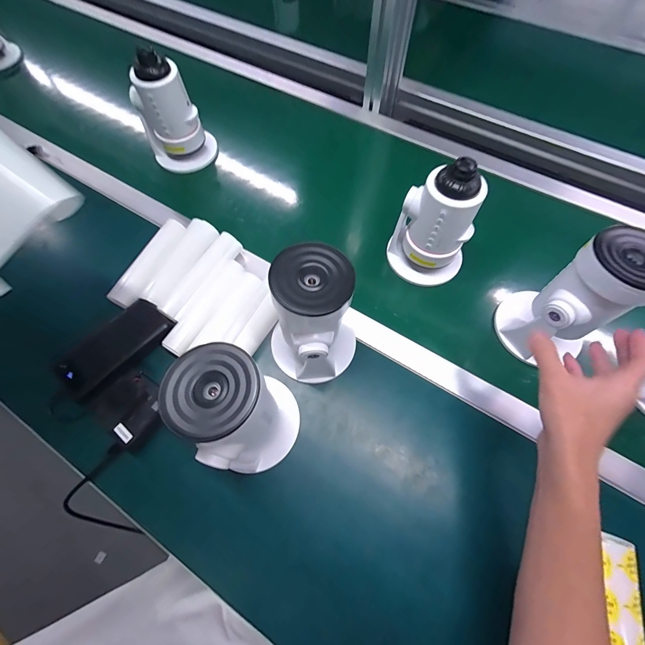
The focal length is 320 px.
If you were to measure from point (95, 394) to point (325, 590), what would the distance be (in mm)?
367

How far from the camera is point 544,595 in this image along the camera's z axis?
0.27 meters

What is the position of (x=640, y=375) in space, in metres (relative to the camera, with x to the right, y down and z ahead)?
(0.286, 0.048, 0.285)

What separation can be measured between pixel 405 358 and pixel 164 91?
0.62 metres

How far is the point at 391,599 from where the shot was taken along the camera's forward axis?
0.34 m

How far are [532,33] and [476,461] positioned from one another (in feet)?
4.87

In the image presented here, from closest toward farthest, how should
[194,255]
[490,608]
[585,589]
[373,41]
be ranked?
1. [585,589]
2. [490,608]
3. [194,255]
4. [373,41]

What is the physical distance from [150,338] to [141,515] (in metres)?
0.22

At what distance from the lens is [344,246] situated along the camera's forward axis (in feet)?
3.63

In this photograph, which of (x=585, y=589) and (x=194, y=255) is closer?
(x=585, y=589)

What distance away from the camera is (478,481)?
0.40 meters

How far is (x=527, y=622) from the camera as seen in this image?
0.27m

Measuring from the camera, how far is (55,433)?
1.334 ft

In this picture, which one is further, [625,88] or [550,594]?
[625,88]

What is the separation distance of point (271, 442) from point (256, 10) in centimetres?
181.4

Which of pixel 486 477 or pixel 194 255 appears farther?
pixel 194 255

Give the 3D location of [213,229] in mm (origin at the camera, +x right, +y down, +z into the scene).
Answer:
(-182, -155, 527)

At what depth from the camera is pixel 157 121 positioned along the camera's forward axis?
533 mm

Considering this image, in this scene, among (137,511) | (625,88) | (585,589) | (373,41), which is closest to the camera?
(585,589)

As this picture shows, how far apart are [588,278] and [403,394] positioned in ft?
0.82

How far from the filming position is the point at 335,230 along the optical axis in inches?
43.81

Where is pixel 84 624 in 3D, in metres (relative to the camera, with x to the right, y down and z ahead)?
(-0.196, 0.248, 0.260)

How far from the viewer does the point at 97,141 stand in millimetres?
649
